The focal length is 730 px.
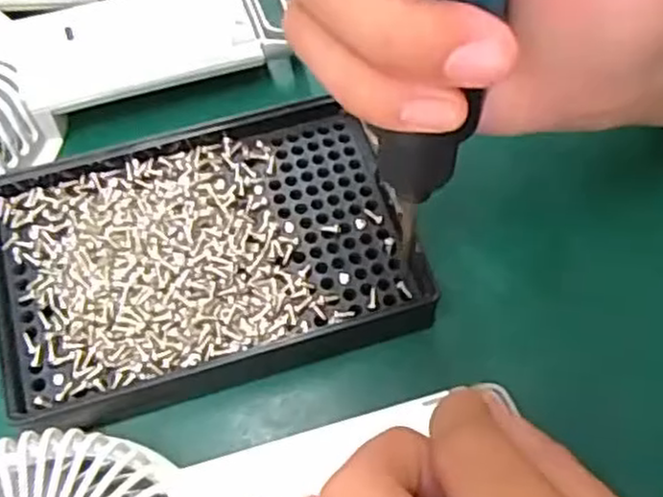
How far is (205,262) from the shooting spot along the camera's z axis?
9.28 inches

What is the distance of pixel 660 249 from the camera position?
0.871 ft

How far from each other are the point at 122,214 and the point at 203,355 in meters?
0.059

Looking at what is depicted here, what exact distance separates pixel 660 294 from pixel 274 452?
5.83 inches

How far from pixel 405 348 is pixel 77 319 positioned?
108mm

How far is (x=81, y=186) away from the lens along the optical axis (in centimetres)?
25.7

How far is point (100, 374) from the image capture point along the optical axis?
0.227m

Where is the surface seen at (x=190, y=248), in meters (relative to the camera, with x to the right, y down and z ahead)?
(-0.046, 0.000, 0.237)

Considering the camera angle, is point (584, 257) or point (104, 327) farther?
point (584, 257)

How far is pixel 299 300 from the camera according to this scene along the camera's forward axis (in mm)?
239

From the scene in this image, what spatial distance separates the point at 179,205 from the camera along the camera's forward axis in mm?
247

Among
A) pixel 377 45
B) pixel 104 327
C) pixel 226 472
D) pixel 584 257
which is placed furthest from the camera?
pixel 584 257

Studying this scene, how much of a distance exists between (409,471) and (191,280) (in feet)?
0.322

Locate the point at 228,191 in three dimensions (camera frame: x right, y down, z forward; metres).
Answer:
(-0.036, -0.020, 0.257)

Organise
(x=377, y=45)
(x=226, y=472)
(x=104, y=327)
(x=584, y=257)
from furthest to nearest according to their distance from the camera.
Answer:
(x=584, y=257) > (x=104, y=327) > (x=226, y=472) > (x=377, y=45)

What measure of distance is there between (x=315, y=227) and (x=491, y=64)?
0.115m

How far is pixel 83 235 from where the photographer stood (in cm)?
24.2

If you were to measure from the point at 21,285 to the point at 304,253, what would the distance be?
0.311 feet

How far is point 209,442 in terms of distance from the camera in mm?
232

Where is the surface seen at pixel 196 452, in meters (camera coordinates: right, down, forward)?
(-0.043, 0.065, 0.230)

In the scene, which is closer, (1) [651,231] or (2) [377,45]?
(2) [377,45]

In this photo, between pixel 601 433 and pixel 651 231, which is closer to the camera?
pixel 601 433

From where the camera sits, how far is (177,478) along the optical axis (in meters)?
0.198
